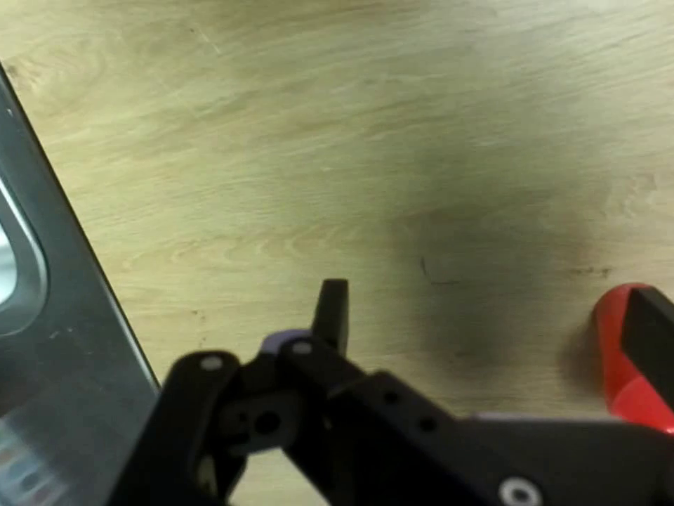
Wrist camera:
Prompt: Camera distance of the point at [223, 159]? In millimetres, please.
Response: 399 mm

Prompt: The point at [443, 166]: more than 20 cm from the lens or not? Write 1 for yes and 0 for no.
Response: 1

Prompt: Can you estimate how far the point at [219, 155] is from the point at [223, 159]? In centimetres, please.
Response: 0.4 cm

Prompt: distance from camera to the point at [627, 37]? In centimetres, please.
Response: 29.6 cm

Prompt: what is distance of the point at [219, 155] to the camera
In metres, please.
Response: 0.399 m

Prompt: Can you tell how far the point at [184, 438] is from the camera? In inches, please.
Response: 3.5 in

